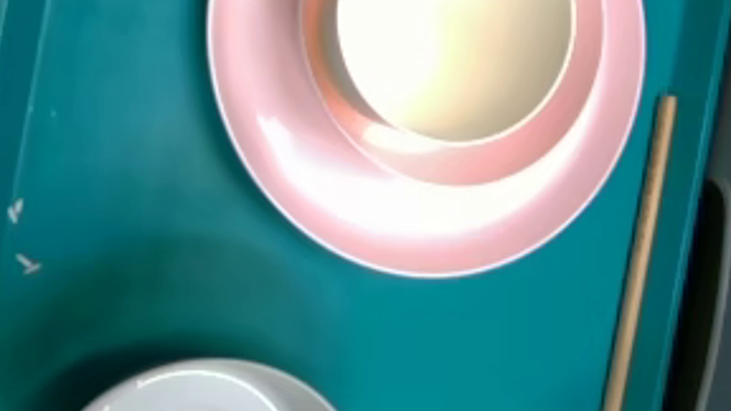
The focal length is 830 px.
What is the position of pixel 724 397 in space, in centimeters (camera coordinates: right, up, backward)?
(15.3, -8.1, -35.8)

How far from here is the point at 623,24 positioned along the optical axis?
0.349m

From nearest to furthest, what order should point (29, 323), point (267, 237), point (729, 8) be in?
point (29, 323), point (267, 237), point (729, 8)

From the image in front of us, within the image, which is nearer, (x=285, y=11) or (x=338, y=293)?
(x=285, y=11)

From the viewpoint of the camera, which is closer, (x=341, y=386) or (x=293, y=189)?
(x=293, y=189)

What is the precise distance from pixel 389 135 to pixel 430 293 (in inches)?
3.73

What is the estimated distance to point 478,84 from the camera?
0.847 feet

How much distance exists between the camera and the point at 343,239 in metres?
0.321

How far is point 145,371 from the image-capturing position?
29.3cm

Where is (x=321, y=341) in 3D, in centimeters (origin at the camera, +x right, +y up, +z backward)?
(-1.8, -5.5, -33.9)

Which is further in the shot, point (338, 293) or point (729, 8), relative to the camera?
point (729, 8)

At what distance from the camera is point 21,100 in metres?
0.289

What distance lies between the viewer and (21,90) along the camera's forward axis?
288 mm

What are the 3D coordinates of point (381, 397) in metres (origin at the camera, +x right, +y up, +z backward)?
(0.007, -0.080, -0.350)

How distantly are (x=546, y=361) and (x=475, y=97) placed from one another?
165 mm

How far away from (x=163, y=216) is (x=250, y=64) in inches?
2.62

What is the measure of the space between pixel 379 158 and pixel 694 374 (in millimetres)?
188

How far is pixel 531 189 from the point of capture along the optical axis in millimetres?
349

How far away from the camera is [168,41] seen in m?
0.307

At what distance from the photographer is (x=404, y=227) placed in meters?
0.335

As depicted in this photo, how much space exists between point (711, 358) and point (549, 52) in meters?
0.184

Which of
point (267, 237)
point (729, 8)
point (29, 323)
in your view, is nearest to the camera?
point (29, 323)

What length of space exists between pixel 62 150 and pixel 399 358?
0.526 feet
